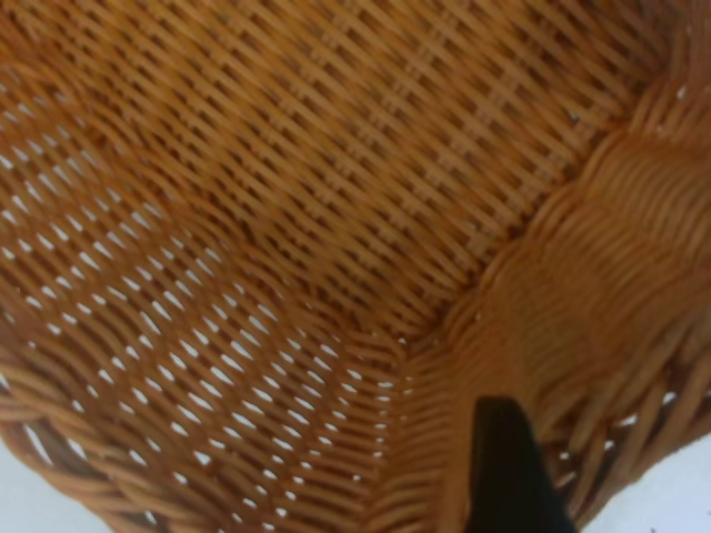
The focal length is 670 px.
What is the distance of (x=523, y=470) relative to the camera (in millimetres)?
97

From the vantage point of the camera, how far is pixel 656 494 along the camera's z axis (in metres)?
0.21

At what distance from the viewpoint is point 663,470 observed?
0.21 m

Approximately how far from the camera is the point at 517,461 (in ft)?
0.32
